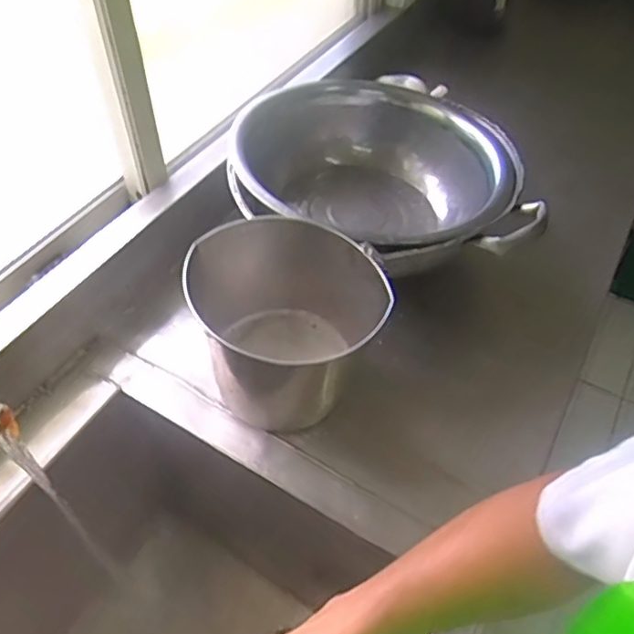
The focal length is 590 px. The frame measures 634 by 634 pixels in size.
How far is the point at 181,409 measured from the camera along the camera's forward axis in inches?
30.12

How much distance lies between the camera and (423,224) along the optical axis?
0.986 metres

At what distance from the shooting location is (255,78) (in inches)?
60.64

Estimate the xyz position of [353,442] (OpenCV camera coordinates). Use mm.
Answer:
(44, 154, 739)

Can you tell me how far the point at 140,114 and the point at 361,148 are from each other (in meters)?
0.377

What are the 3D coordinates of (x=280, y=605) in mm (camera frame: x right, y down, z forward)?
(-59, 456, 955)

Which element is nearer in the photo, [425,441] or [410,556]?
[410,556]

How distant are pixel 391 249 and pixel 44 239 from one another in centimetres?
58.5

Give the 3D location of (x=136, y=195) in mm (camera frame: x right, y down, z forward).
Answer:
(-292, -196, 934)

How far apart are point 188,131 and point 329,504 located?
1280 millimetres

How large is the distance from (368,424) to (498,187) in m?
0.360

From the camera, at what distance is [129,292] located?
0.851m

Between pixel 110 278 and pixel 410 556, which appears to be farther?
pixel 110 278

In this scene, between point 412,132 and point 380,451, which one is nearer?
point 380,451

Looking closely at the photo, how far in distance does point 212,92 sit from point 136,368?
1077 mm

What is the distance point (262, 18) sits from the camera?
1383mm

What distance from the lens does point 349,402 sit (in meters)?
0.748

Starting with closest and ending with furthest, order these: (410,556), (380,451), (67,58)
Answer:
(410,556), (380,451), (67,58)

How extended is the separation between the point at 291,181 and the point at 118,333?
1.261 ft

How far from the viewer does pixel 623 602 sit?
273 millimetres

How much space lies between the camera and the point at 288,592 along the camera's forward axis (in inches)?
38.01

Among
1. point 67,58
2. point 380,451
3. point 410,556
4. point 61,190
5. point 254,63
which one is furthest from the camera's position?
point 254,63

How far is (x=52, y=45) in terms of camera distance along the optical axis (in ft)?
2.697
